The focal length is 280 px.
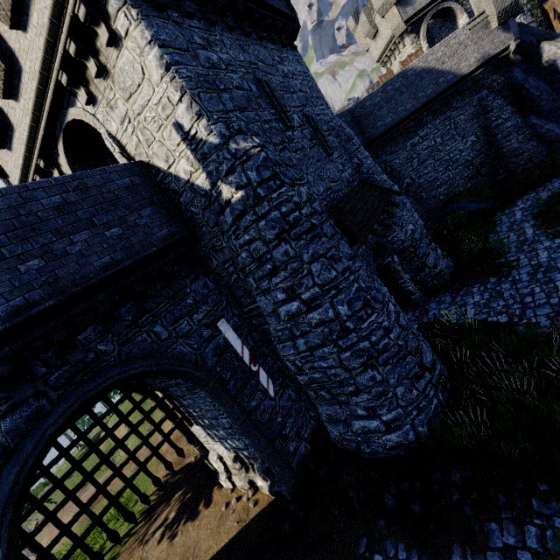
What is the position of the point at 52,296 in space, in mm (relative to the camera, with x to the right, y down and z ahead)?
(-4714, 336, 5812)

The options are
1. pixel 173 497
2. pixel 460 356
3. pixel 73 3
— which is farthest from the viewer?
pixel 173 497

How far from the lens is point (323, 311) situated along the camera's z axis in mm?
7410

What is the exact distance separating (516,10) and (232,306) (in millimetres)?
24427

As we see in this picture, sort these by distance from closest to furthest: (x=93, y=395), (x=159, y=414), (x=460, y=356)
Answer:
(x=93, y=395), (x=460, y=356), (x=159, y=414)

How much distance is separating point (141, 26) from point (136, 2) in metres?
0.55

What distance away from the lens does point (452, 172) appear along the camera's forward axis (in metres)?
20.1

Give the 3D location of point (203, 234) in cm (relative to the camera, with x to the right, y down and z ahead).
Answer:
(-243, -143, 888)

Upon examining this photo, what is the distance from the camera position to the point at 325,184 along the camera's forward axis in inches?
414

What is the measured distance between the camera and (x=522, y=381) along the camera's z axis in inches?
285

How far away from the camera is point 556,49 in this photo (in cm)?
1767

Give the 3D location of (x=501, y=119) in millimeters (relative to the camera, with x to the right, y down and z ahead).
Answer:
(14631, -10591, 18469)

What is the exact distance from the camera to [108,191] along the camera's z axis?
7414 mm

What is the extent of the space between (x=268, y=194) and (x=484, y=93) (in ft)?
68.4

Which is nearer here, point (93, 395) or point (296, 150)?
point (93, 395)

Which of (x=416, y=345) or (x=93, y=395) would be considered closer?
(x=93, y=395)

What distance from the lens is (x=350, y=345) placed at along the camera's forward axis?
752 centimetres

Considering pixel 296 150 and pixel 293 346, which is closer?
pixel 293 346

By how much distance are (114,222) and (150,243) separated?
1.00m

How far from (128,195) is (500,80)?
79.5 ft

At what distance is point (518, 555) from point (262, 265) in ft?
25.3

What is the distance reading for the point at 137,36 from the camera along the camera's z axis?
6645 mm

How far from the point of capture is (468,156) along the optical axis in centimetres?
1977
